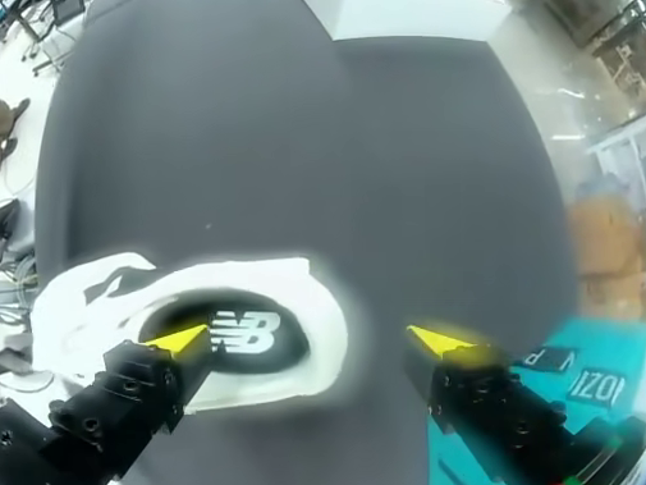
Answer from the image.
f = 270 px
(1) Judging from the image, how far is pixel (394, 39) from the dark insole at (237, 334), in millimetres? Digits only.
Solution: 368
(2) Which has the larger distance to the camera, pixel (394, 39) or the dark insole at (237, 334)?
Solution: pixel (394, 39)
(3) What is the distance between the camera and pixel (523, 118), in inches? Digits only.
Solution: 11.2
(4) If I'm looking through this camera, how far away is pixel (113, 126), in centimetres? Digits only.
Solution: 20.7
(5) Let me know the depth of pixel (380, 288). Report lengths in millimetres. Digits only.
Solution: 228
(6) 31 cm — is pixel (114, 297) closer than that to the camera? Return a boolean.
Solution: true
